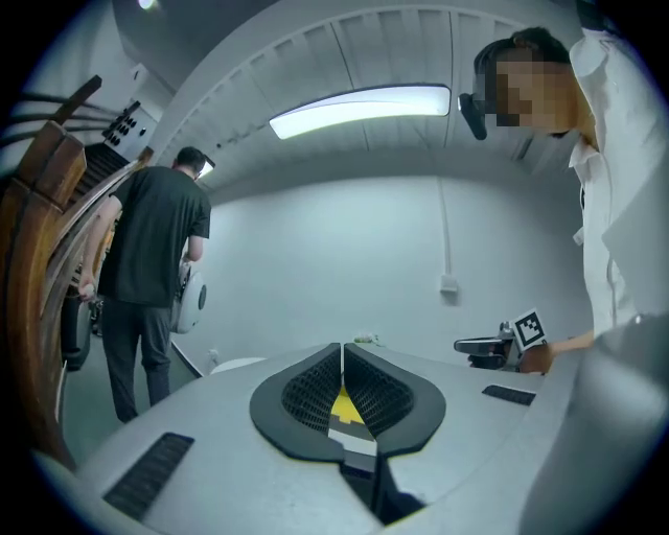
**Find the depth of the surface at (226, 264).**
The surface at (226, 264) sits about 143.9 centimetres away.

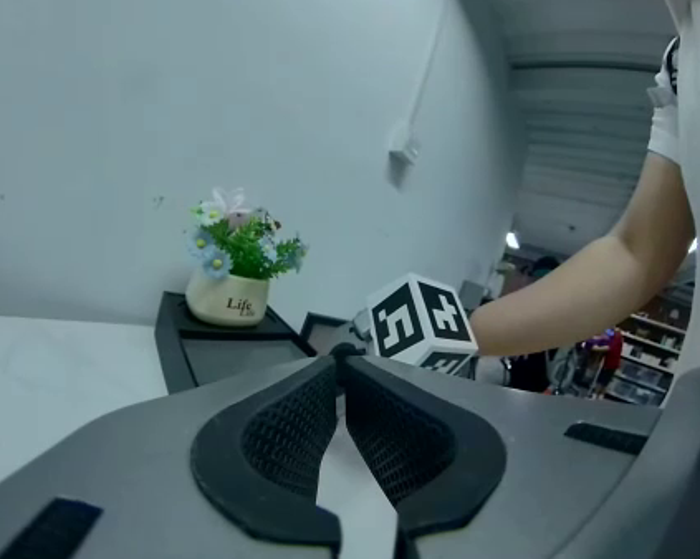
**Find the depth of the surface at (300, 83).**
The surface at (300, 83) sits about 39.3 centimetres away.

